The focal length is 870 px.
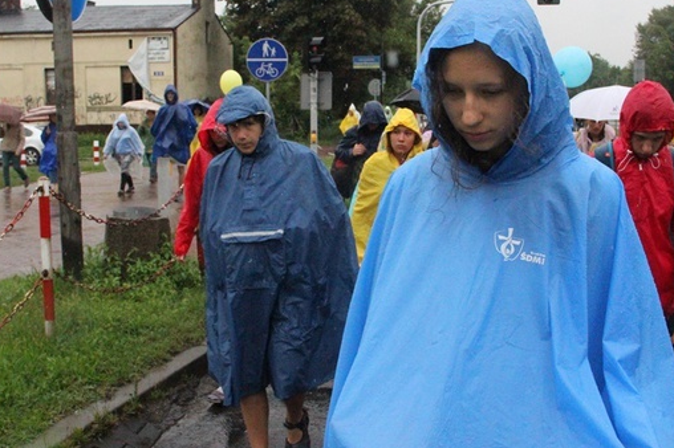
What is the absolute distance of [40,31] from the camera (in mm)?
42313

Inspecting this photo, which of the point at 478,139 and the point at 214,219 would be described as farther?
the point at 214,219

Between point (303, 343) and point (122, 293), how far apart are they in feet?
10.7

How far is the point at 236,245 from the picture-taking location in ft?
13.6

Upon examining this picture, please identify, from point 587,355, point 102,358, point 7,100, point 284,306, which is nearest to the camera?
point 587,355

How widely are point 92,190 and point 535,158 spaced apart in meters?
18.7

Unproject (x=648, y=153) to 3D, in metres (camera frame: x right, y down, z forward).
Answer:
(1.74, -0.40, 4.80)

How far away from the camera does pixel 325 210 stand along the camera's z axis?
4.37 metres

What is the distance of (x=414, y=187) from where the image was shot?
6.81ft

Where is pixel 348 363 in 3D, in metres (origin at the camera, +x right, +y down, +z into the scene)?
(0.03, 0.33, 2.06)

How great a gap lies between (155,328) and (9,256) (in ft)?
15.9

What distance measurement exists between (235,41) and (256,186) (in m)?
46.0

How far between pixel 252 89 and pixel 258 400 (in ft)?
5.11

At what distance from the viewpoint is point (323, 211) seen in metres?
4.35

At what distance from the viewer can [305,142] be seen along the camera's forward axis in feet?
135

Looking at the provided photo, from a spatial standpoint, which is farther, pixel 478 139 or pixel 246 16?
pixel 246 16

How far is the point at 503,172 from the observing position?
1.90m

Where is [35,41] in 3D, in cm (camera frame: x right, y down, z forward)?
(-1466, -887, 4200)

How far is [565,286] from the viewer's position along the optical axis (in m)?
1.79

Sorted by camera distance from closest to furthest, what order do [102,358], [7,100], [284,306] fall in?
[284,306] < [102,358] < [7,100]

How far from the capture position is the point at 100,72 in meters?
41.8

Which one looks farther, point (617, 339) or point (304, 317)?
point (304, 317)

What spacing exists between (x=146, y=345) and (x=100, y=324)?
403mm
